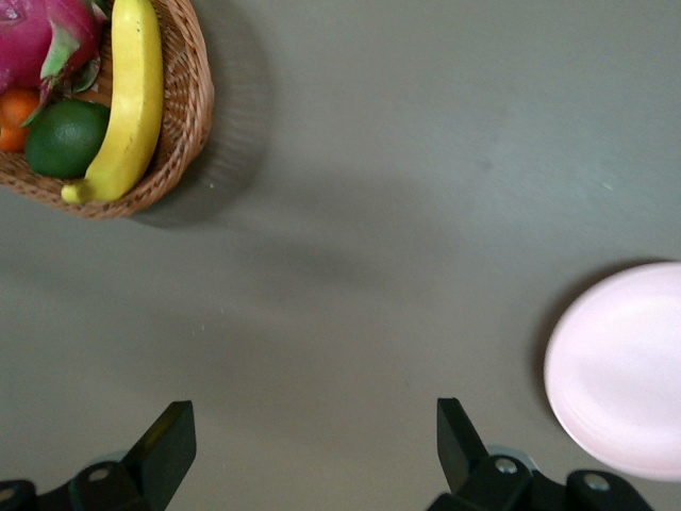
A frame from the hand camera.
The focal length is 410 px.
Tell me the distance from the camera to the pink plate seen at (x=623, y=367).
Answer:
37.2 cm
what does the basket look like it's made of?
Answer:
It looks like woven brown wicker.
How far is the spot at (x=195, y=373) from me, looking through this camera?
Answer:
46.8 cm
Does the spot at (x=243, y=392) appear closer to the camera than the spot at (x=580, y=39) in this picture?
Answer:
Nope
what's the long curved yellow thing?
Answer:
a banana
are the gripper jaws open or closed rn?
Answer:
open
